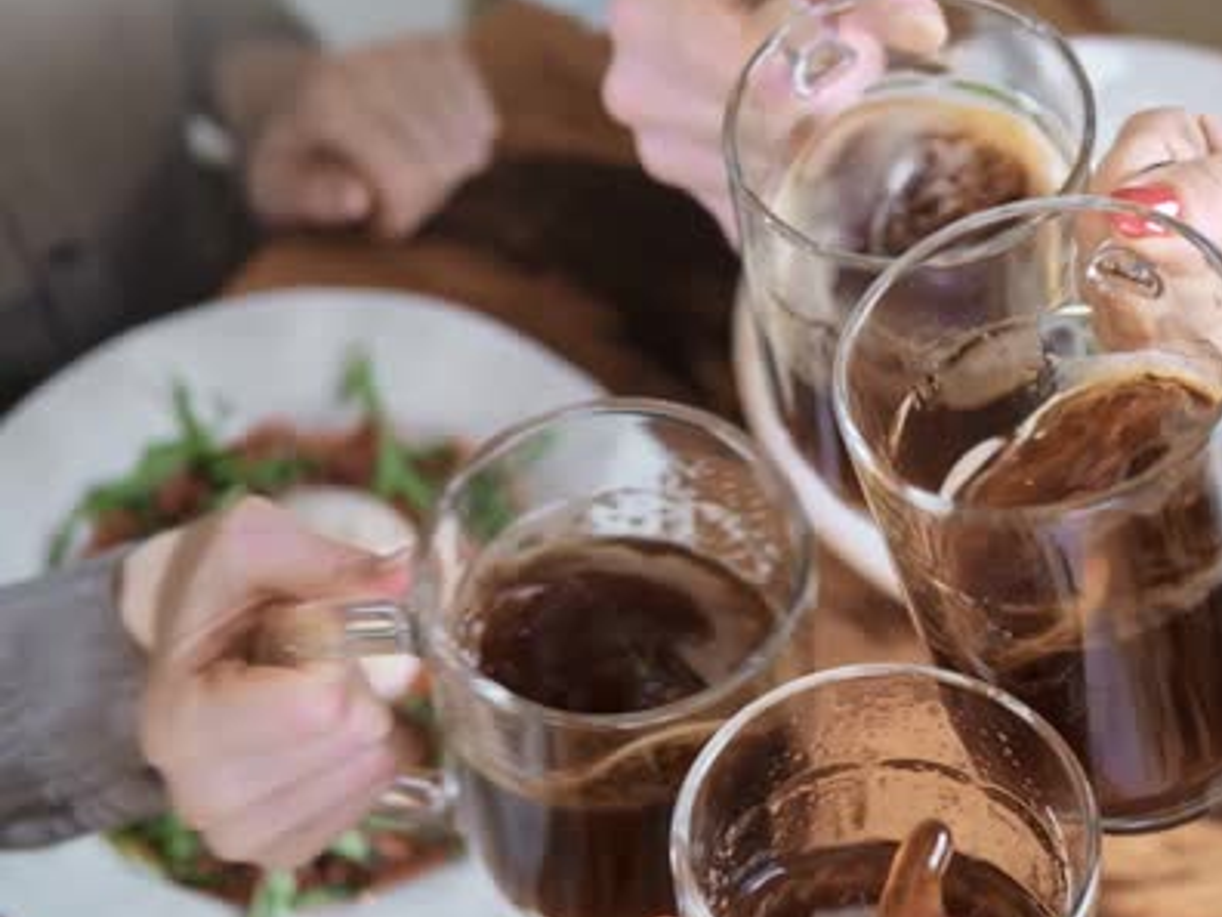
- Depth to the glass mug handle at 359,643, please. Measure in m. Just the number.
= 0.868
